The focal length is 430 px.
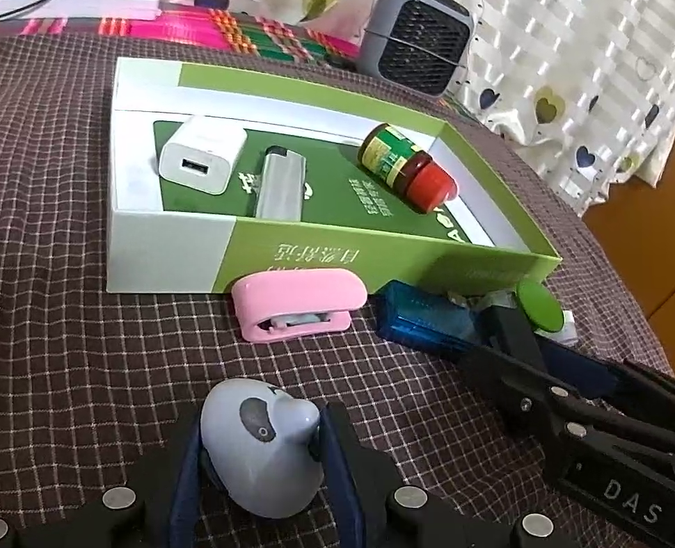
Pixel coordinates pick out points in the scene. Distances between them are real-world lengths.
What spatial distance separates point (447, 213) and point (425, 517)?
0.232 m

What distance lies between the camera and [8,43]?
19.9 cm

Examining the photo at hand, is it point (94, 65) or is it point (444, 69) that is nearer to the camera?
point (94, 65)

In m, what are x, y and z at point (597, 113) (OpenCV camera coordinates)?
(0.558, -0.338, 0.734)

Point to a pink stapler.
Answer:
(296, 303)

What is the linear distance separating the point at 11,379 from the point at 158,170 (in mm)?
116

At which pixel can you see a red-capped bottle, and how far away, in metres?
(408, 167), 0.244 metres

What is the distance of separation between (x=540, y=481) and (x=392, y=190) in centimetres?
18.5

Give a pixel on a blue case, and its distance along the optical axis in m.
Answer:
[429,317], 0.180 m

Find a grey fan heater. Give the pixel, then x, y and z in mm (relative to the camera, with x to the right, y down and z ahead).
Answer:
(418, 35), at (96, -252, 402)

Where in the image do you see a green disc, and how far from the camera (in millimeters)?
(540,307), 201 millimeters

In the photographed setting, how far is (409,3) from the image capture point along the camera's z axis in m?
0.373

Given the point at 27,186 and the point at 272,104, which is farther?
the point at 272,104

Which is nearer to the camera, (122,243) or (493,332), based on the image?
(122,243)

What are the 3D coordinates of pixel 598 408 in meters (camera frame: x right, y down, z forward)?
(0.092, 0.043, 0.123)

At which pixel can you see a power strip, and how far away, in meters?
(39, 4), 0.282 meters

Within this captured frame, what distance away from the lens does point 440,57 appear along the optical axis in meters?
0.422

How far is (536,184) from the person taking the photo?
0.456m

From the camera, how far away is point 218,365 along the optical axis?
13.4 cm

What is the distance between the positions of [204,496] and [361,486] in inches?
1.99

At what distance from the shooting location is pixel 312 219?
0.684 feet

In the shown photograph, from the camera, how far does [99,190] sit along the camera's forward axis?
0.534ft

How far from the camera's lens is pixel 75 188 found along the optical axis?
158 mm
